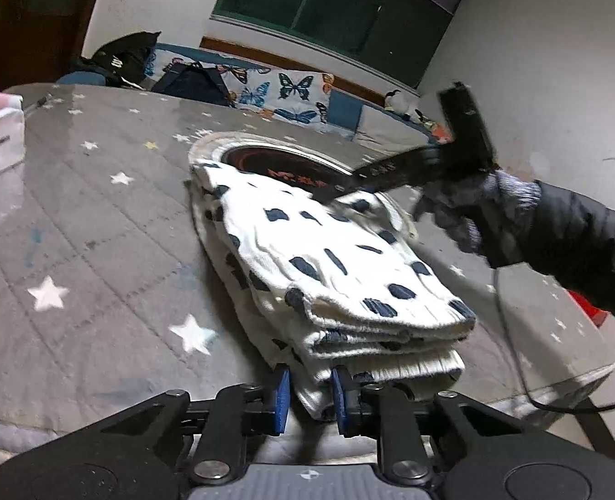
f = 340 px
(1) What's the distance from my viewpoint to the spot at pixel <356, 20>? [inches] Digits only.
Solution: 98.4
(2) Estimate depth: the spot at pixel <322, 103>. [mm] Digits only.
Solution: 2009
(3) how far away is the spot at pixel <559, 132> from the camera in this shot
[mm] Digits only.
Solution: 1655
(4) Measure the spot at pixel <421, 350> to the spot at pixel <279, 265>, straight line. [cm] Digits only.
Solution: 9.4
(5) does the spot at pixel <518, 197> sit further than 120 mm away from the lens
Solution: yes
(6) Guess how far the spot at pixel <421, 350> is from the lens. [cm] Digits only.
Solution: 18.1
